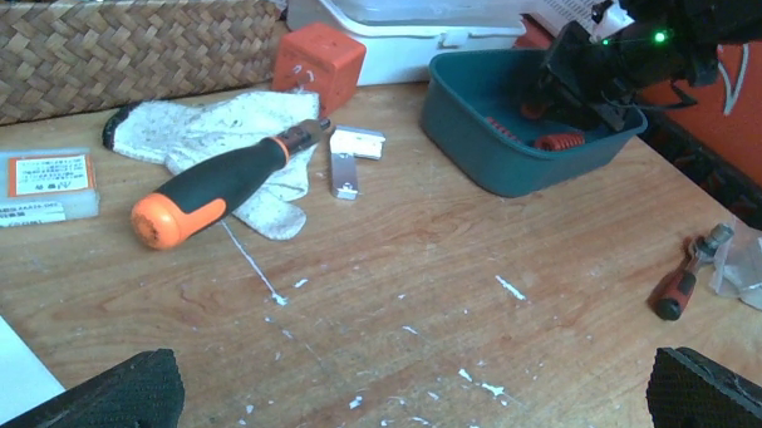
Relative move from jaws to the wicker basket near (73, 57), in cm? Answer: Left 22.9 centimeters; up 1.8 centimeters; forward 26.0 centimeters
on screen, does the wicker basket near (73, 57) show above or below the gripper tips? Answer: Above
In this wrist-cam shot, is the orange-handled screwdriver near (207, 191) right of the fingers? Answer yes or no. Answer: No
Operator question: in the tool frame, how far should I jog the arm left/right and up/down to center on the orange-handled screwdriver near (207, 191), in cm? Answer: Left 12.6 centimeters; down 5.1 centimeters
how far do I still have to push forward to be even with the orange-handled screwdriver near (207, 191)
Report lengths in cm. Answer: Approx. 19.7 centimeters
